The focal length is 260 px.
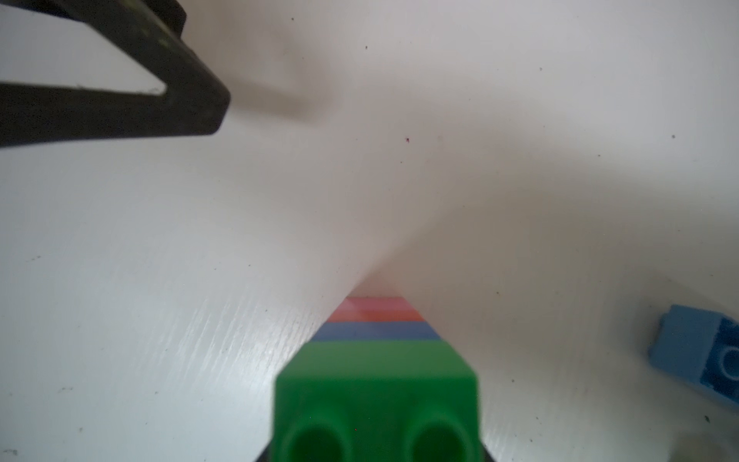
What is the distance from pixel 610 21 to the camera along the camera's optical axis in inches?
5.96

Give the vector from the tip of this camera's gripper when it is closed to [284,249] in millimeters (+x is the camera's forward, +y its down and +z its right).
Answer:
(34, -40, -45)

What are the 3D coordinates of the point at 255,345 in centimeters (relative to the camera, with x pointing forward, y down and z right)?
(12.5, 5.3, -5.7)

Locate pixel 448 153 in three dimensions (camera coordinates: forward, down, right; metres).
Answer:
(0.138, -0.037, 0.040)

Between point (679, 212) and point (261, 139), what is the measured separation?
0.227 meters

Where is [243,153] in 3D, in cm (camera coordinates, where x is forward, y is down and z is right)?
(13.3, -3.6, -6.7)

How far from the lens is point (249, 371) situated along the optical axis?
0.123m

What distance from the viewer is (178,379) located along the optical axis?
0.122 m

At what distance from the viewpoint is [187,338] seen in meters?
0.124

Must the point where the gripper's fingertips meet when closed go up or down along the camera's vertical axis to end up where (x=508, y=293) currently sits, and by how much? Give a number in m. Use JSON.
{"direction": "up", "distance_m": 0.019}

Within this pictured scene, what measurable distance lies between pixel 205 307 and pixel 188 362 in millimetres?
25

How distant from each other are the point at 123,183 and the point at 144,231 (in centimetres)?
2.6

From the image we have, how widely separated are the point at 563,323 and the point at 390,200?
10.5cm

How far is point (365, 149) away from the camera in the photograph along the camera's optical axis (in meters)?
0.136

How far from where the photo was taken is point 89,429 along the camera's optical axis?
0.119 m

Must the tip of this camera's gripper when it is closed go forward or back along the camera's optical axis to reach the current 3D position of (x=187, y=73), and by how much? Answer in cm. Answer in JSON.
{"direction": "back", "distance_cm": 2.4}

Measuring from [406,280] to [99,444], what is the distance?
15.8 cm

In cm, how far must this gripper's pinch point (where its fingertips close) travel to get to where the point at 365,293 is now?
4.0

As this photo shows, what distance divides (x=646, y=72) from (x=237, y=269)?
248 millimetres

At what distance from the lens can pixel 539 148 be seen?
0.462 ft

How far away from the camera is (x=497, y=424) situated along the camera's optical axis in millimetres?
126

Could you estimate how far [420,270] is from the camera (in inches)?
5.18
